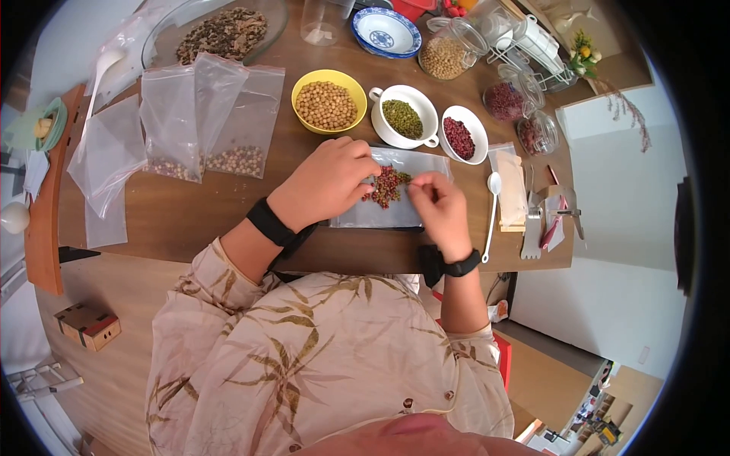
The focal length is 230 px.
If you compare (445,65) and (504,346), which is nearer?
(445,65)

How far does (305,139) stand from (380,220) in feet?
0.591

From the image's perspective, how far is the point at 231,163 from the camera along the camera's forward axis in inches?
13.00

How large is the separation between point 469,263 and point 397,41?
1.525 feet

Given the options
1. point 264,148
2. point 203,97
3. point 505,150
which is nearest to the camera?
point 203,97

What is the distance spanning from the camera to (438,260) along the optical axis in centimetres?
34.5

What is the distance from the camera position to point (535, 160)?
48.2 centimetres

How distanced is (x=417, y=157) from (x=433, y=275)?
207mm

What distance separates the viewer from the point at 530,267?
1.635 feet

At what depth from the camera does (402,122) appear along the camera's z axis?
1.228ft

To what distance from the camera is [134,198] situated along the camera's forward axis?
28.9cm

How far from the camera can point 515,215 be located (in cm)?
43.6

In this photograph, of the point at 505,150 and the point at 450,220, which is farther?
the point at 505,150

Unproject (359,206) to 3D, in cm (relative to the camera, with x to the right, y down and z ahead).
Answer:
(3.5, -4.7, 36.4)

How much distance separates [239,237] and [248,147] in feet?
0.507

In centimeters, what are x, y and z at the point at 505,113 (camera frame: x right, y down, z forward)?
(40.4, -29.8, 39.4)

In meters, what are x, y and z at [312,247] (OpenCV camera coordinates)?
(-0.041, 0.018, 0.378)

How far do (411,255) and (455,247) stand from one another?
11.4 cm

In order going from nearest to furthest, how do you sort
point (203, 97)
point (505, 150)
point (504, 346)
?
point (203, 97) < point (505, 150) < point (504, 346)

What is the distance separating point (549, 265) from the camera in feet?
1.673

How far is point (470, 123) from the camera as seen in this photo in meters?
0.378

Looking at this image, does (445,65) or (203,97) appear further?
(445,65)

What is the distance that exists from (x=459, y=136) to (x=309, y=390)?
1.577ft
